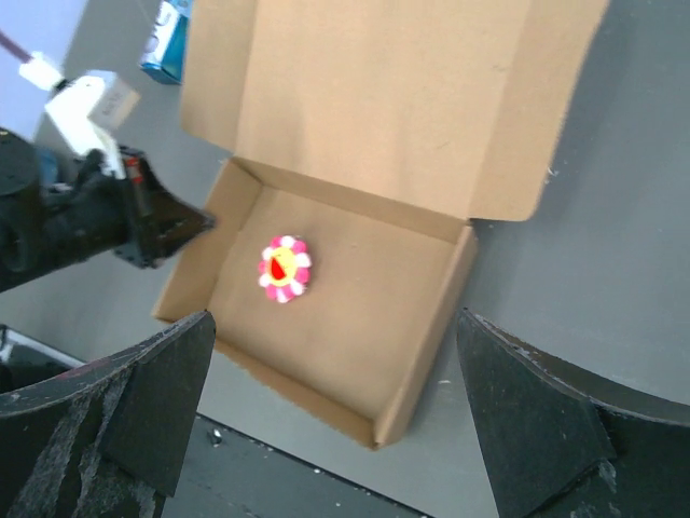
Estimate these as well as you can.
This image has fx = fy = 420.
(1) Depth of the surface at [613, 100] from the viewer, in cm?
Solution: Maybe 36.6 cm.
(2) Check which of the surface at [483, 66] and the surface at [203, 271] is farther from the camera.
Solution: The surface at [203, 271] lies farther out.
(3) I'd like the distance from the camera to the surface at [567, 250]. In cm, please.
Solution: Roughly 35.3 cm from the viewpoint.
